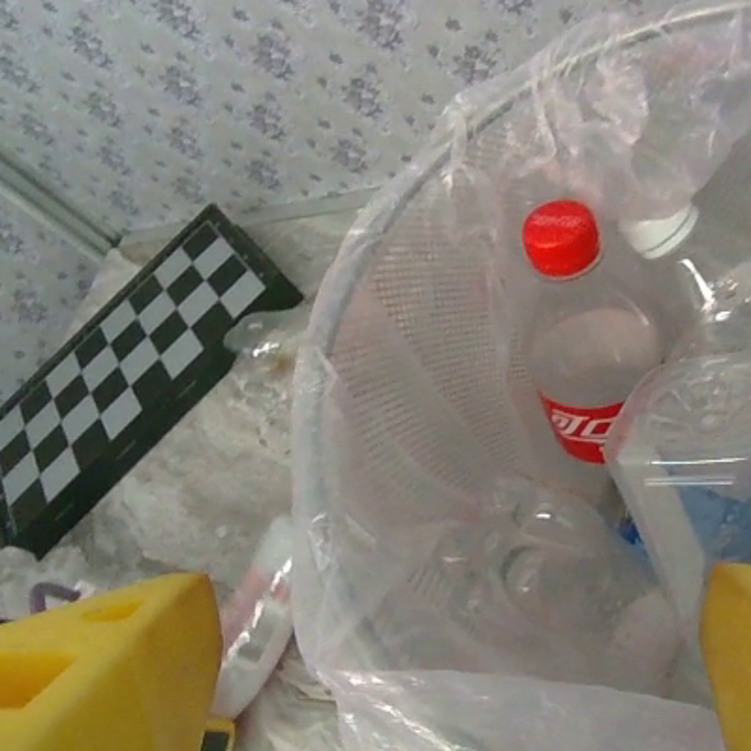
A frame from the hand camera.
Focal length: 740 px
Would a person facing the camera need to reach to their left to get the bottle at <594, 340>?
yes

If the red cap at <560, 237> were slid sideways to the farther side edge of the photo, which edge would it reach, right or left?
left

